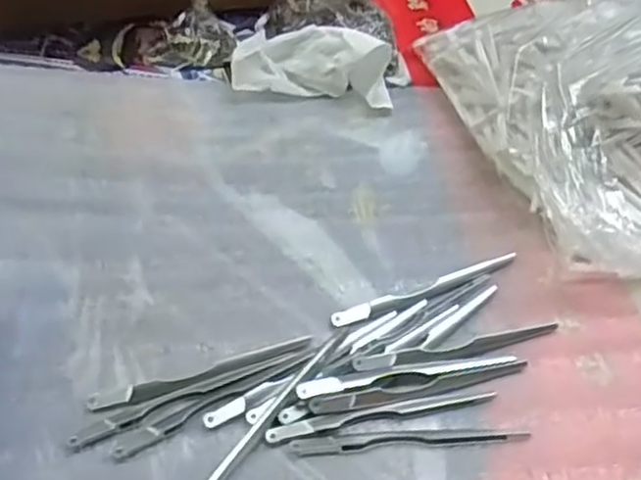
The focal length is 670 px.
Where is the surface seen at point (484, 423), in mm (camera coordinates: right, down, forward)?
(73, 82, 299)

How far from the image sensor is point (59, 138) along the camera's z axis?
375 mm

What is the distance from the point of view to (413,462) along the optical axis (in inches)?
11.27

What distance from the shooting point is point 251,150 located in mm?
397

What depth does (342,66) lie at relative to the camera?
40.6 centimetres

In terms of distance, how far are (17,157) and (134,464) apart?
0.182 m

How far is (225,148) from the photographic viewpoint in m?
0.395

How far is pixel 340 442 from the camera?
0.945ft

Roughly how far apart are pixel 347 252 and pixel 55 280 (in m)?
0.149

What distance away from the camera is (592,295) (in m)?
0.342

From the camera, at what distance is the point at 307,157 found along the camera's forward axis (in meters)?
0.398

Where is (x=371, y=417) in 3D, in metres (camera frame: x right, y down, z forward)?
(0.023, 0.078, 0.296)

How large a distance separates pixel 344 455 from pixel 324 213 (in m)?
0.138

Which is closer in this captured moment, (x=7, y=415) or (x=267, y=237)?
(x=7, y=415)

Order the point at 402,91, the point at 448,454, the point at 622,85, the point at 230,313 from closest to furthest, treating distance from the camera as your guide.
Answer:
the point at 448,454
the point at 230,313
the point at 622,85
the point at 402,91

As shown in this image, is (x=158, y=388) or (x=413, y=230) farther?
(x=413, y=230)

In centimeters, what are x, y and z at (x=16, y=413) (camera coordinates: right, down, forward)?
(-13.3, 7.6, 29.4)

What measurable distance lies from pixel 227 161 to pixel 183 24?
4.66 inches

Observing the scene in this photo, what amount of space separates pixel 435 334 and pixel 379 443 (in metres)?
0.060

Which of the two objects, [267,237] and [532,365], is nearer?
[532,365]

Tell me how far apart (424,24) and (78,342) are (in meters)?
0.324

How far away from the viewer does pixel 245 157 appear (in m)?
0.394

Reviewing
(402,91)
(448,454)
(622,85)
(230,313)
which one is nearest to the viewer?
(448,454)
